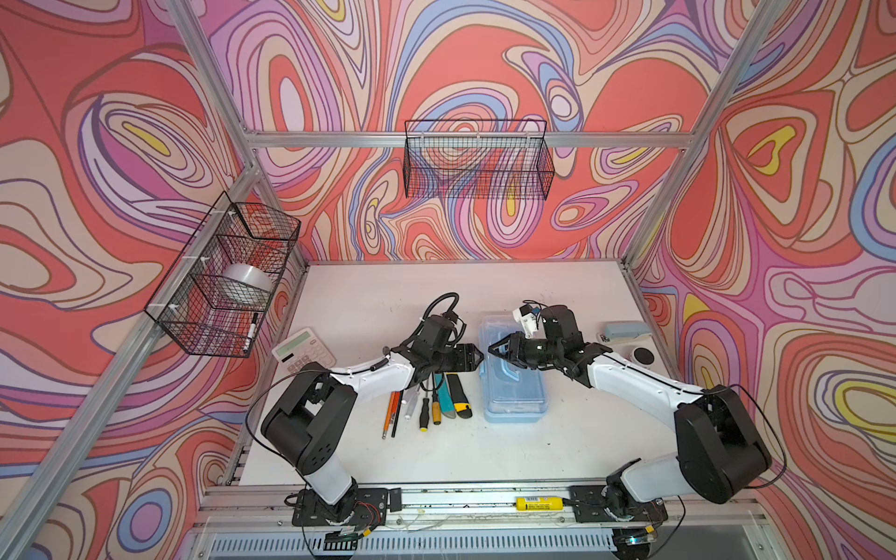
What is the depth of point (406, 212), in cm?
113.0
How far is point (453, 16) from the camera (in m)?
0.752
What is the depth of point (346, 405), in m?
0.470
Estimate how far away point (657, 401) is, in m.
0.504
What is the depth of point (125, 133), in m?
0.593
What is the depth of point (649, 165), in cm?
101.1
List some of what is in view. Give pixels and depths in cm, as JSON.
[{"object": "teal utility knife", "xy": [447, 405], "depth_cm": 89.8}, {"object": "blue plastic tool box", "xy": [512, 393], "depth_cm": 83.3}, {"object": "orange handled hex key", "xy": [390, 406], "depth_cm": 89.0}, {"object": "yellow handled screwdriver", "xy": [437, 409], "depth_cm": 87.7}, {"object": "aluminium base rail", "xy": [718, 504], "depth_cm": 44.1}, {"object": "black yellow screwdriver", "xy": [423, 423], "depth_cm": 84.8}]
